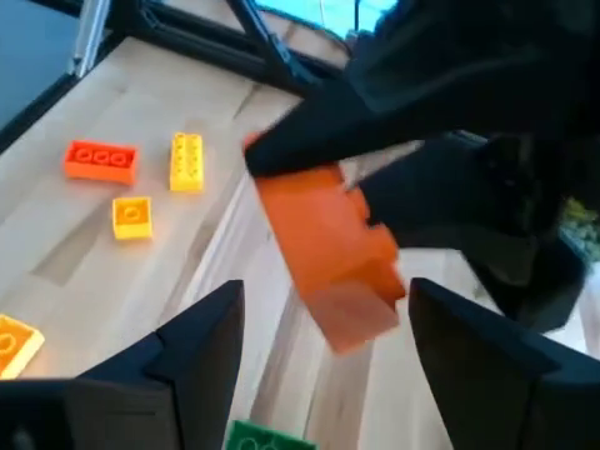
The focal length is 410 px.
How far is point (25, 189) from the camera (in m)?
0.38
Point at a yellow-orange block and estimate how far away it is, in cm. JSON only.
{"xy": [130, 206], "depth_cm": 37.1}
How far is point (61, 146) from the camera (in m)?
0.42
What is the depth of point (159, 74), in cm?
51.3
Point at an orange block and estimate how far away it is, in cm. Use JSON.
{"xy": [98, 161], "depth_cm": 38.9}
